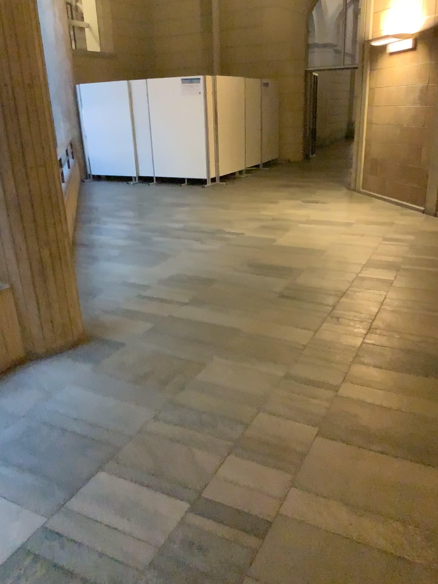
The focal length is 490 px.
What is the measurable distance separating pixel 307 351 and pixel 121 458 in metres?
1.35

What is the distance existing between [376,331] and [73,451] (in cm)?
203

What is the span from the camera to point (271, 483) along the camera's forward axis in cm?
193

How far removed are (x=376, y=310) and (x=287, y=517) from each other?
6.75 ft

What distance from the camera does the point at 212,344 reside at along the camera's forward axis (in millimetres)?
3078

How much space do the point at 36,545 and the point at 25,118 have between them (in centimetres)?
205

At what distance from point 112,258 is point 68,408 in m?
2.53

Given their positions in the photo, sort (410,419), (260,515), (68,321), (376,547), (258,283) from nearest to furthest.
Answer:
(376,547) < (260,515) < (410,419) < (68,321) < (258,283)

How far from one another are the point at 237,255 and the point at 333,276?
40.1 inches

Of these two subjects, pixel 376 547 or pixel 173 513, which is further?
pixel 173 513

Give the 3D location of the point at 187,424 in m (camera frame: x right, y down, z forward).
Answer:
(-0.15, 0.66, 2.32)

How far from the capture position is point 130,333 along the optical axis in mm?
3262

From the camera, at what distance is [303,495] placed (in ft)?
6.12

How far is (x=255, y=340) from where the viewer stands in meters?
3.13

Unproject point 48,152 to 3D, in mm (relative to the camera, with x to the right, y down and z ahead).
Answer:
(-952, -743, 2715)

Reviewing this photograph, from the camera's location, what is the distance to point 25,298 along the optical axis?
9.42 ft

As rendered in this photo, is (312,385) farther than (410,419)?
Yes

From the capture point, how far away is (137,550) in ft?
5.43

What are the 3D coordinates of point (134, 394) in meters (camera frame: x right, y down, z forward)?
(-0.44, 0.58, 2.57)

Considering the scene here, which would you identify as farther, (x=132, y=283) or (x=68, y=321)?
(x=132, y=283)

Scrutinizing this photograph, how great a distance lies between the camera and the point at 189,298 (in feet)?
12.5

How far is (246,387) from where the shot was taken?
8.54 ft

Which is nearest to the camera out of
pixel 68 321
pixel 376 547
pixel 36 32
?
pixel 376 547
